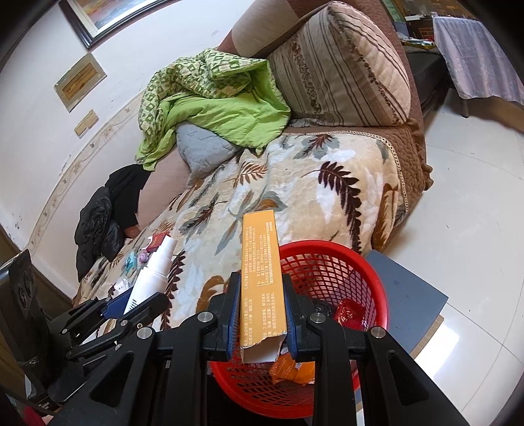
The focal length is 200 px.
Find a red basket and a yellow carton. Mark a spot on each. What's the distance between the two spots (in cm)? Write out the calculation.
Red basket: pixel (326, 271), depth ≈ 25.9 cm
Yellow carton: pixel (262, 311), depth ≈ 9.0 cm
Gap in the image plane ≈ 9.3 cm
Depth gap = 25.9 − 9.0 = 16.9 cm
Straight-line distance = √(gap in the image plane² + depth gap²) = √(9.3² + 16.9²) = 19.3 cm
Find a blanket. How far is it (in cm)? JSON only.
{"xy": [230, 95], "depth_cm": 70.0}
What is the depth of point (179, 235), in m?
0.505
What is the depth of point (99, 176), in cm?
91.0
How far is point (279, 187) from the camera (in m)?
0.394
